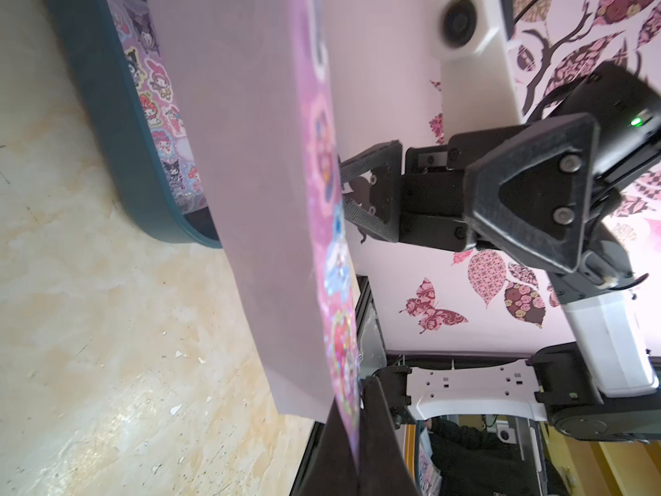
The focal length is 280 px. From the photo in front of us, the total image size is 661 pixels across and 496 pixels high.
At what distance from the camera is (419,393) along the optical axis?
1.457 ft

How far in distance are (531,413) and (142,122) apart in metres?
0.523

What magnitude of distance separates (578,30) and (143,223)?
69.6 centimetres

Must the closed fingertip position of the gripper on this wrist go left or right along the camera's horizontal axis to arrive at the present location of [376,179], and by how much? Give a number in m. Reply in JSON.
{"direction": "right", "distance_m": 0.023}

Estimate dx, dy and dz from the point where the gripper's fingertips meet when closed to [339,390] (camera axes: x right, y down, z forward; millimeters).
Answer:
(-6, -12, -21)

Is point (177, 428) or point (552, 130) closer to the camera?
point (552, 130)

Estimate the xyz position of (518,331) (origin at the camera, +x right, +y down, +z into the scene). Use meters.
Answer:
(0.522, 0.217, 0.732)

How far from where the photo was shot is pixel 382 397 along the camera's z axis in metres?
0.082

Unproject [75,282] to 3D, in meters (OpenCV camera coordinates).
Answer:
(-0.170, 0.021, 0.203)

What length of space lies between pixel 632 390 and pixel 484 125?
1.107 feet

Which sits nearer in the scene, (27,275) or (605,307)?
(27,275)

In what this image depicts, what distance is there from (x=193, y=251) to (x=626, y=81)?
35.9 centimetres

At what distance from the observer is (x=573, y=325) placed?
25.5cm

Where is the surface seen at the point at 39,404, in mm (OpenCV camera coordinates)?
(-172, 87, 185)

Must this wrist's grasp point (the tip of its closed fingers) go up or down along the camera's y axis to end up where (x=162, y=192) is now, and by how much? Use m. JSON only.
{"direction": "up", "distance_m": 0.081}

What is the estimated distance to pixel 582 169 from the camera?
0.104 meters

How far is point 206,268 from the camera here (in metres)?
0.302

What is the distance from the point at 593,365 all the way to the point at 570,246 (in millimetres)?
271

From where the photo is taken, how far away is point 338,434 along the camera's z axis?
0.070 m

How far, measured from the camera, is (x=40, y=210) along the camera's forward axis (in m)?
0.190

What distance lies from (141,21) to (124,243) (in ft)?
0.584

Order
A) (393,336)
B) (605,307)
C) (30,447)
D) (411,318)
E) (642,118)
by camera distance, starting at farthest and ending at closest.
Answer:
(393,336)
(411,318)
(605,307)
(30,447)
(642,118)

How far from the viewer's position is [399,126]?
595 millimetres

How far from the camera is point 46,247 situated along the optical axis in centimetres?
19.1

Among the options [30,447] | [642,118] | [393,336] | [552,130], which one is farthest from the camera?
[393,336]

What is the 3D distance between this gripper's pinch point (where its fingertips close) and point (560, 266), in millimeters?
94

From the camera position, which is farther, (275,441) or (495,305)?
(495,305)
